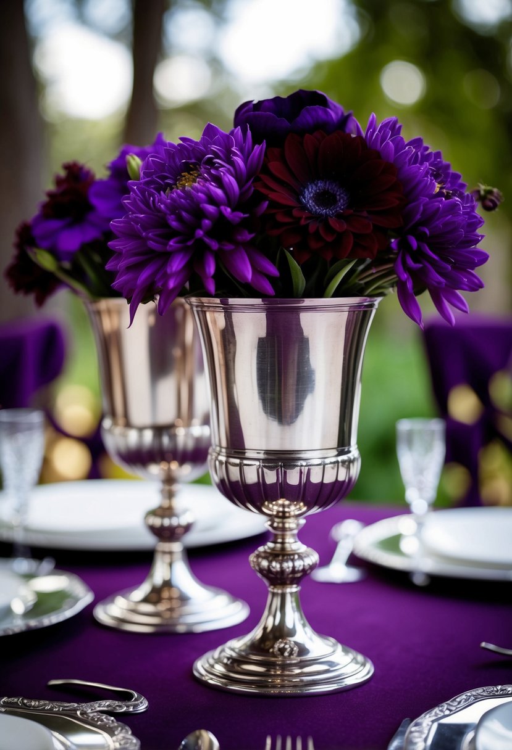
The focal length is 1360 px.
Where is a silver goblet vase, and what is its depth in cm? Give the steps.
Position in the image: (282, 468)
Edges: (282, 693), (285, 300)
Span in pixels = sqrt((285 - 282)^2 + (693 - 300)^2) = 393 px
Physical span: about 26.2 cm
Distance from the camera = focal length * physical span / span in pixels = 1360 * 26.2 / 393 = 90.7 cm
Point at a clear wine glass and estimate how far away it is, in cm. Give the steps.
Position in the image: (419, 483)
Edges: (416, 585), (422, 419)
Span in pixels = sqrt((422 - 416)^2 + (585 - 419)^2) = 166 px
Physical span: about 13.9 cm
Distance from the camera = focal length * physical span / span in pixels = 1360 * 13.9 / 166 = 113.9 cm
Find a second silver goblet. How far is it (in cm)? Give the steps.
Position in the image: (159, 453)
Edges: (142, 304), (176, 631)
Span in pixels = sqrt((176 - 142)^2 + (631 - 304)^2) = 329 px
Physical span: about 25.6 cm
Distance from the camera = focal length * physical span / span in pixels = 1360 * 25.6 / 329 = 105.8 cm
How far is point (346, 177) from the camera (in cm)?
85.4
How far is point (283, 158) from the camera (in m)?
0.860
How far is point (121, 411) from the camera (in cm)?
107.0
